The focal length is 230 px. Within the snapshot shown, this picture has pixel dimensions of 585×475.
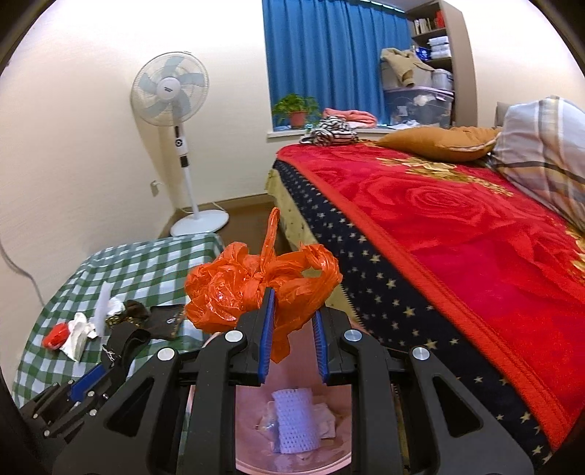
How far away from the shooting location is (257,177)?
1527mm

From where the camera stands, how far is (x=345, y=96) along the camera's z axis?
1.867 metres

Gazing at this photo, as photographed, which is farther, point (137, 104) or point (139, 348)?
point (137, 104)

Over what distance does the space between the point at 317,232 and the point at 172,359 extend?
0.383 m

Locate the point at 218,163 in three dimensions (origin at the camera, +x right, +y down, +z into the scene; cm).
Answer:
(-49.8, -51.7, 140.4)

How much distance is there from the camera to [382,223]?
0.885ft

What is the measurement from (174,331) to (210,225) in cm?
107.1

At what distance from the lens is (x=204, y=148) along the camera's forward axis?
1.328 metres

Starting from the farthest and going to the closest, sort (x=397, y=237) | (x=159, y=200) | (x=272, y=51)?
1. (x=272, y=51)
2. (x=159, y=200)
3. (x=397, y=237)

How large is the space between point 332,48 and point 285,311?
246.8cm

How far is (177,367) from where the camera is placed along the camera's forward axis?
0.062 m

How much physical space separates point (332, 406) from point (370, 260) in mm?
354

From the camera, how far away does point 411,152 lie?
691 millimetres

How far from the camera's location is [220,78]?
1120 millimetres

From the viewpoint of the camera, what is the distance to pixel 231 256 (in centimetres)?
15.0

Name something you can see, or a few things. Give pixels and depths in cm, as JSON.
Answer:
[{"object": "round pink bin", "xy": [293, 431], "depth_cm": 30.5}]

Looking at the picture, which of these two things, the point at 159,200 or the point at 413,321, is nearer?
the point at 413,321

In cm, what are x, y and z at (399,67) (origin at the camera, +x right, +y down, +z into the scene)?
(99.5, -160.4, 144.9)
